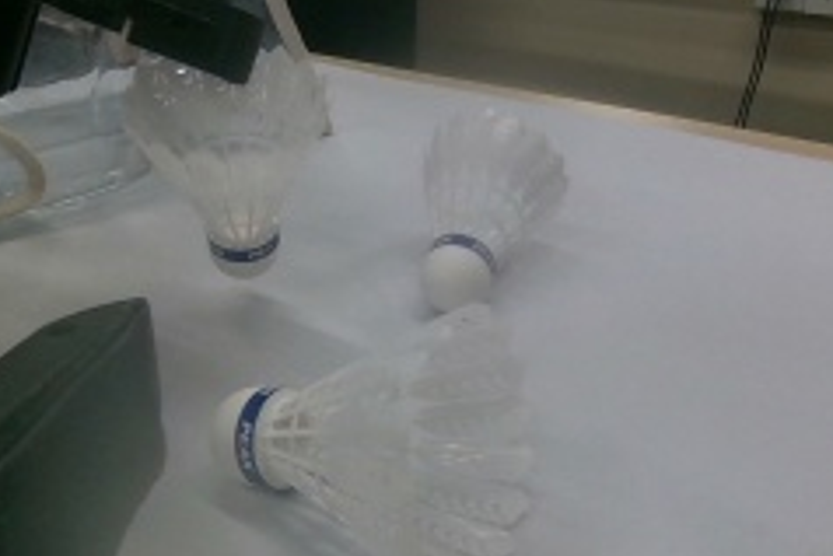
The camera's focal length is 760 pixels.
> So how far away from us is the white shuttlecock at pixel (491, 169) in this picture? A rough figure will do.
29 centimeters
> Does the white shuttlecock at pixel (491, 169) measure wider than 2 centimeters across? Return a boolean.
true
